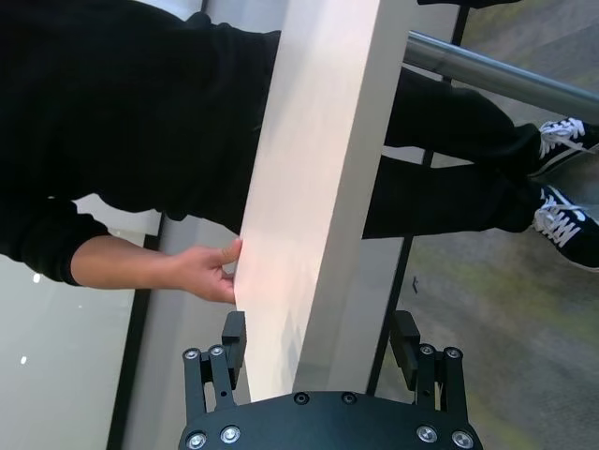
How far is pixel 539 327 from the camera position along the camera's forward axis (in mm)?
907

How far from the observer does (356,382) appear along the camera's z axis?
1.602 m

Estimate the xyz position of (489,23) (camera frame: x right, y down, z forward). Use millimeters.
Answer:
(710, -750, 1333)

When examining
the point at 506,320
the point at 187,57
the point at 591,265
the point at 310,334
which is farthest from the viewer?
the point at 506,320

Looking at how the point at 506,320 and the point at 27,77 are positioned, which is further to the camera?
the point at 506,320

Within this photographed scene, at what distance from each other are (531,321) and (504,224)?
28.1cm

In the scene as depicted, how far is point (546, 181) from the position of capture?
97.0 cm

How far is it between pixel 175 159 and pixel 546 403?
97.3cm

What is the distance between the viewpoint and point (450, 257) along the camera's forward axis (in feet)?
4.238

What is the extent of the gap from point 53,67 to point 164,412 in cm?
133.2

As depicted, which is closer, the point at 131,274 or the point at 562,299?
the point at 131,274

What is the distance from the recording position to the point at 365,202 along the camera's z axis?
0.534 feet

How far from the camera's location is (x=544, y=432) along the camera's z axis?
844 millimetres

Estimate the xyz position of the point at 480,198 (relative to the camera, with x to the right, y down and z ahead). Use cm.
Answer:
(41.0, -6.7, 80.7)

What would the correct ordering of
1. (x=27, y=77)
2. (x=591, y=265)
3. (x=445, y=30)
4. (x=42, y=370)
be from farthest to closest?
(x=445, y=30) > (x=42, y=370) > (x=591, y=265) > (x=27, y=77)

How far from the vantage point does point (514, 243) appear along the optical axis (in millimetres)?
1035

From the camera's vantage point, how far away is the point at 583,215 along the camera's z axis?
809mm

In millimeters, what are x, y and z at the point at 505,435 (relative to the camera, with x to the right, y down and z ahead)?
(543, 532, 938)

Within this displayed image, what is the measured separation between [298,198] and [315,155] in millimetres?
33

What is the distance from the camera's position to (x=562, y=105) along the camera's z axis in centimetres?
37.7

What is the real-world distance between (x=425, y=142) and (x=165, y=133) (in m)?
0.552

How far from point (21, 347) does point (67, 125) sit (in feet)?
3.763

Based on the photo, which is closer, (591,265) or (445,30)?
(591,265)
